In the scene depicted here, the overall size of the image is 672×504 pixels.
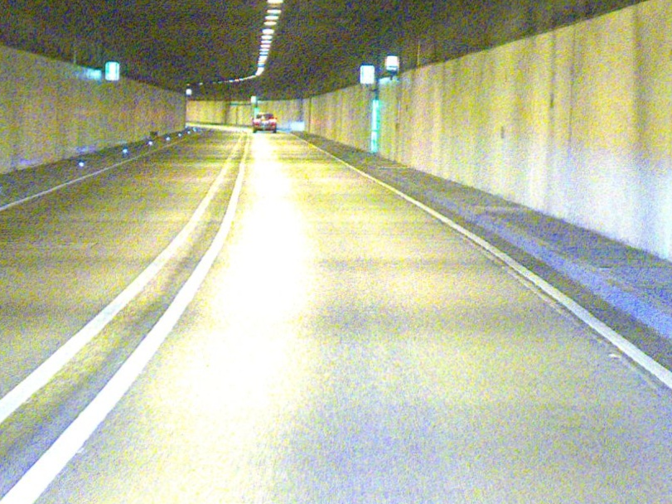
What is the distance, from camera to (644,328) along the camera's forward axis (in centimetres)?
1996

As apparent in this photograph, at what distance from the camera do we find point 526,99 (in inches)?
1911

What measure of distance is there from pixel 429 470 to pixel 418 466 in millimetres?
154

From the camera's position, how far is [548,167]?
43.6 metres

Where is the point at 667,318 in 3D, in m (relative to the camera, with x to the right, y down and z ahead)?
(2.45, 0.49, 20.93)

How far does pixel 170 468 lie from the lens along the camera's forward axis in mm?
12160

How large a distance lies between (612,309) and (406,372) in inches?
223

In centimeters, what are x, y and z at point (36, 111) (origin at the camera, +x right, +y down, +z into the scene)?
(-654, -306, 6236)

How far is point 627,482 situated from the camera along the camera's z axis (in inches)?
465

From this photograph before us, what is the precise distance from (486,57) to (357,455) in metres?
46.6

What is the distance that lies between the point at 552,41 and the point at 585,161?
233 inches

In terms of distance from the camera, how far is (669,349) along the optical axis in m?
18.4

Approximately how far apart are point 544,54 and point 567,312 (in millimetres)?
24053

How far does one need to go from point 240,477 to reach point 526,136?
36.6m

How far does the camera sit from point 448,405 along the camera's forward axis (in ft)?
48.8

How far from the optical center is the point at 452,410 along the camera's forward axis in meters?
14.7

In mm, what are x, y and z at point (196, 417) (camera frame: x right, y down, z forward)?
(-695, 820, 14253)

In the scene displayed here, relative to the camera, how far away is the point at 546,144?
44605 mm
